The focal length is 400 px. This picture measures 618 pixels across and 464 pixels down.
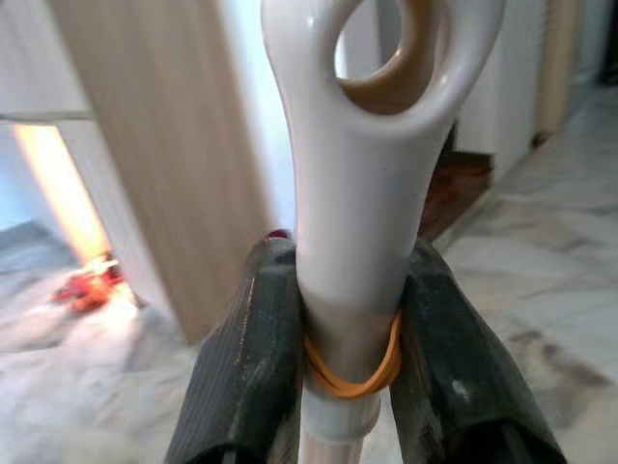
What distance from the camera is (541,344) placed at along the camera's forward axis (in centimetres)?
105.7

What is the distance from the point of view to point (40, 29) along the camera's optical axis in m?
0.94

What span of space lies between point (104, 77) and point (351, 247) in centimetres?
107.4

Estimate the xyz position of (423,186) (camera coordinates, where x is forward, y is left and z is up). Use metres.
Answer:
(0.064, -0.018, 0.007)

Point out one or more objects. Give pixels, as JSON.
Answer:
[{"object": "orange rubber band", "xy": [353, 389]}]

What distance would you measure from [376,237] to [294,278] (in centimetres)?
1.7

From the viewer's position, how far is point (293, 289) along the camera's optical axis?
0.226 ft

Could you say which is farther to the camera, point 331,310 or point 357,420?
point 357,420

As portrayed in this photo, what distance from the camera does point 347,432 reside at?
9.4 centimetres

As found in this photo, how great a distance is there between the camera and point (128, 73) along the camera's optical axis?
963 mm

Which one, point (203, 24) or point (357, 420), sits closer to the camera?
point (357, 420)

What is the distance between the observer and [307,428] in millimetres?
95

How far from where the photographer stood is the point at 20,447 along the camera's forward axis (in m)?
1.03

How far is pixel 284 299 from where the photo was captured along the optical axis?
6.7cm

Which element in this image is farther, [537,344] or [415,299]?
[537,344]

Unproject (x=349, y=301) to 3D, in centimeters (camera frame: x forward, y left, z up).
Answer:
(6.8, -0.6, -1.2)

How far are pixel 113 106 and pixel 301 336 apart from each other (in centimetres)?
106.6

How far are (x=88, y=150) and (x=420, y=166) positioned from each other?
122.0 cm
